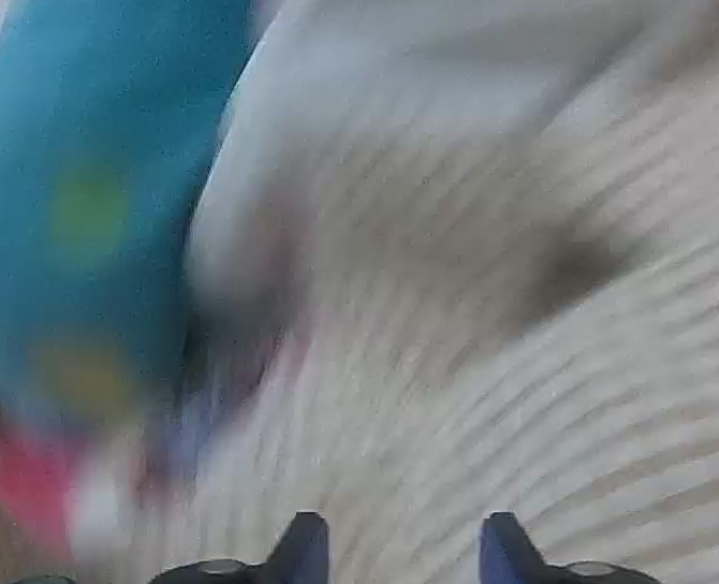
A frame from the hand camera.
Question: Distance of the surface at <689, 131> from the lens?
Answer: 214 millimeters

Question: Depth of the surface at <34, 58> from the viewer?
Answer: 400 millimeters

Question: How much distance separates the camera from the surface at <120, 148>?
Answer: 414 millimeters

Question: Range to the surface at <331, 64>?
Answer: 284 millimeters

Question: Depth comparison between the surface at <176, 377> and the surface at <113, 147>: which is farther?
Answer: the surface at <176, 377>

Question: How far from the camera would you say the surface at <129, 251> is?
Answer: 431 millimeters

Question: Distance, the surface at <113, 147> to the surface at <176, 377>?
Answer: 152 millimeters

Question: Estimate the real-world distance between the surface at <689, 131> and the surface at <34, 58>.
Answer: 337 millimeters

